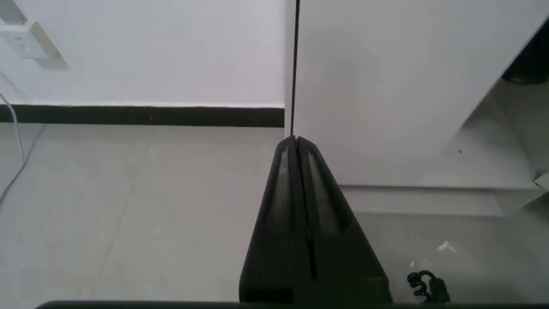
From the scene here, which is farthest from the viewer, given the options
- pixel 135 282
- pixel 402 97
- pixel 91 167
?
pixel 91 167

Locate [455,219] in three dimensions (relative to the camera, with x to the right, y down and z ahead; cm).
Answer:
(36.2, 12.6, 54.5)

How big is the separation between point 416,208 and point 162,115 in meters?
0.592

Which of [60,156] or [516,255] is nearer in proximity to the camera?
[516,255]

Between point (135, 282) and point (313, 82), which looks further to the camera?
point (135, 282)

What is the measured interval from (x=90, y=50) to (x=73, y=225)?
345 millimetres

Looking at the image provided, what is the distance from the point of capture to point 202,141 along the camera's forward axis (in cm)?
65.9

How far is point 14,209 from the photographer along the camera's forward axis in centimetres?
56.8

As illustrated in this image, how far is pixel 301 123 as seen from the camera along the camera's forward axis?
361 millimetres

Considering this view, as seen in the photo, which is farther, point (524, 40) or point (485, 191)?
point (485, 191)

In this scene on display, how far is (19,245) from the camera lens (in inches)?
20.77

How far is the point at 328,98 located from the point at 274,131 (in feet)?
1.167

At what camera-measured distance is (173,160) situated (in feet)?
2.063

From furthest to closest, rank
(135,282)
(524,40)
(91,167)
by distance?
(91,167) → (135,282) → (524,40)

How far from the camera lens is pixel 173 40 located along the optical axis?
0.522 meters

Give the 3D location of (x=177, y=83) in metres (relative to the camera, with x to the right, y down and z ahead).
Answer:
(-0.205, -0.154, 0.599)

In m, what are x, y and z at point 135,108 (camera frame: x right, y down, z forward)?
(-0.317, -0.108, 0.644)

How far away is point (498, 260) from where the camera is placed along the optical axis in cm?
49.8

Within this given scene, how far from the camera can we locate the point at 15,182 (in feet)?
1.976

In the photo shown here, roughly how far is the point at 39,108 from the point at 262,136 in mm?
524

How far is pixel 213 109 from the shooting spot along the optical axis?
0.646 metres

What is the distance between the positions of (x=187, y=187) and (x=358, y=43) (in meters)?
0.452

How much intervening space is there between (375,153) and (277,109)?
294mm
